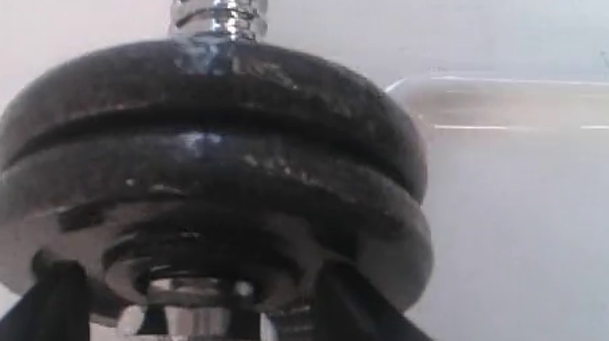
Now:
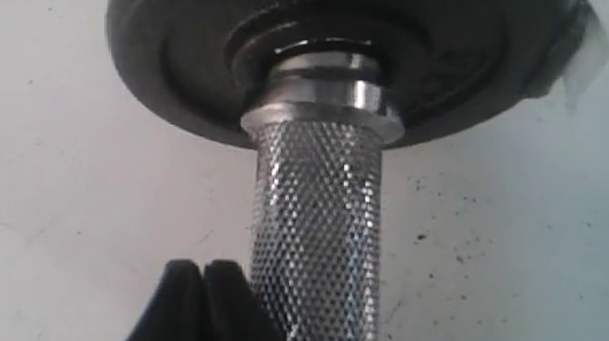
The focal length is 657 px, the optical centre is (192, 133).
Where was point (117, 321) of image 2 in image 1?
out of view
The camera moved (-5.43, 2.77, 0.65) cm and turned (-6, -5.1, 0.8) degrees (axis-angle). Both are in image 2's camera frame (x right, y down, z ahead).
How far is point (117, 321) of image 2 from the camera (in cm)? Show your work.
Match in image 1: out of view, so can't triangulate
Estimated depth ≈ 17.6 cm
